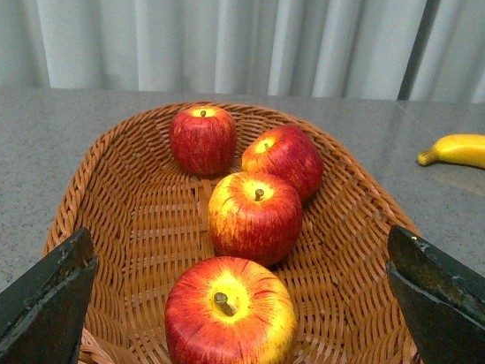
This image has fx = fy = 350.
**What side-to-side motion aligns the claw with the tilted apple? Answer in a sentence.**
The sideways correction needed to align the end effector with the tilted apple is 59mm right.

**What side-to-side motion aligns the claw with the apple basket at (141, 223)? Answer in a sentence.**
The sideways correction needed to align the end effector with the apple basket is 63mm left.

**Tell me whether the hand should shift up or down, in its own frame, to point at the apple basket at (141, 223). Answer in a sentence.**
For pointing at the apple basket at (141, 223), the required vertical shift in the gripper's own frame is down.

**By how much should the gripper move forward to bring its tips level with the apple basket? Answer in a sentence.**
The remaining forward travel before the fingers are even with the apple basket is 168mm.

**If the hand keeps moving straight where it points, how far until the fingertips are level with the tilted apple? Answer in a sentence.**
To be level with the tilted apple, the gripper must still advance 174mm.

